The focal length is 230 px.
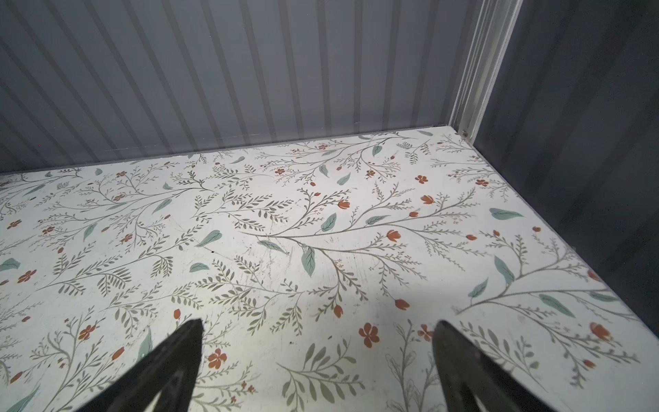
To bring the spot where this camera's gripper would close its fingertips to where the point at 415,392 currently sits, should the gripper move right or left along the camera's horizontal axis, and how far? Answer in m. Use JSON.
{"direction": "right", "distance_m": 0.067}

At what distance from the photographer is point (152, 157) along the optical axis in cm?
46.3

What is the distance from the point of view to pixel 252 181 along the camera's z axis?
0.357 metres

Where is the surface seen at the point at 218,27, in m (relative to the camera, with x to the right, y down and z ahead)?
(-0.153, -0.248, 0.351)

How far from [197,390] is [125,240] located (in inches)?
8.37

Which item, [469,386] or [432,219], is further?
[432,219]

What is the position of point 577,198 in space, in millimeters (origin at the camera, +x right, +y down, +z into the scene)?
(295, -3, 263)

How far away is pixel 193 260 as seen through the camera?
0.856 ft

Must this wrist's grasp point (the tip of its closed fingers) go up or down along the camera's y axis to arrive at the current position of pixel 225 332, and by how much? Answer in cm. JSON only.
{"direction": "down", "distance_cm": 5.6}

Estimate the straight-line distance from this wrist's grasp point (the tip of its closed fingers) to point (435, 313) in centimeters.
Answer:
14.8

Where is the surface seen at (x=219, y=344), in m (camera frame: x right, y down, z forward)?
(-0.085, 0.113, 0.197)

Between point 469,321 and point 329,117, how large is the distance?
36.3 centimetres

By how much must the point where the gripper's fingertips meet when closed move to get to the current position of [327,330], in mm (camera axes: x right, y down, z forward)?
(6, 51, 101)

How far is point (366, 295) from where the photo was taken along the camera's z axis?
215 mm

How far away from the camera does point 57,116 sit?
1.428 feet

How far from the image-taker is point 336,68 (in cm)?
38.8

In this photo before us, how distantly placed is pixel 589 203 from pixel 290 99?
42.5cm

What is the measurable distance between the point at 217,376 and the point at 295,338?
2.53 inches

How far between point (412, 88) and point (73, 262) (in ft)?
1.771

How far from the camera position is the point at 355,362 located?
178mm

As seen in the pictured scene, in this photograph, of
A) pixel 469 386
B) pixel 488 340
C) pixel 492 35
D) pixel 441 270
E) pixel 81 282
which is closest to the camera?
pixel 469 386

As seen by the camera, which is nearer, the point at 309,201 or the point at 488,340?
the point at 488,340

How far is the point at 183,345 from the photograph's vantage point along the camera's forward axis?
0.082 metres

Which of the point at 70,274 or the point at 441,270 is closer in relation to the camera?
the point at 441,270

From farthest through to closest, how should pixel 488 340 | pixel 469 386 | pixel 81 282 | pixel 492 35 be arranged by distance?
pixel 492 35, pixel 81 282, pixel 488 340, pixel 469 386

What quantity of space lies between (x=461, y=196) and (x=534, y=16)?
23.3 cm

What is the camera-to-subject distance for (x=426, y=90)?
40.7 cm
